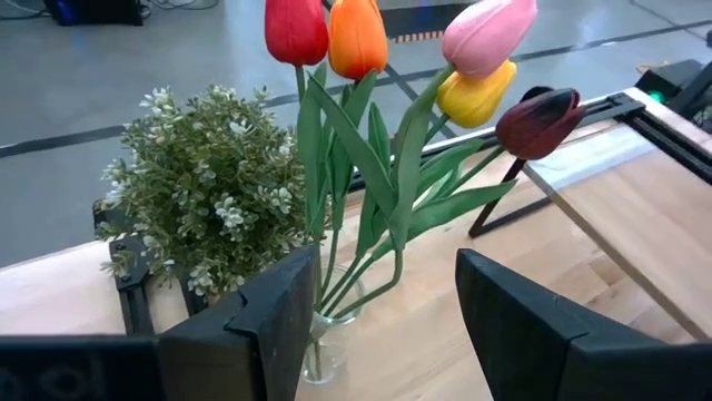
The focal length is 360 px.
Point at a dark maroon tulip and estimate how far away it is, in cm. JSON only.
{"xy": [535, 126], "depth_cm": 19.2}
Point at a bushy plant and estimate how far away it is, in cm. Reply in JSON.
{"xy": [206, 194], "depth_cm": 26.9}
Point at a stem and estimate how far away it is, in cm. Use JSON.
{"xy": [438, 124], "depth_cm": 21.0}
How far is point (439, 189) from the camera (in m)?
0.266
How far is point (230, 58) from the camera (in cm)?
215.3
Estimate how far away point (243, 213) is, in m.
0.256
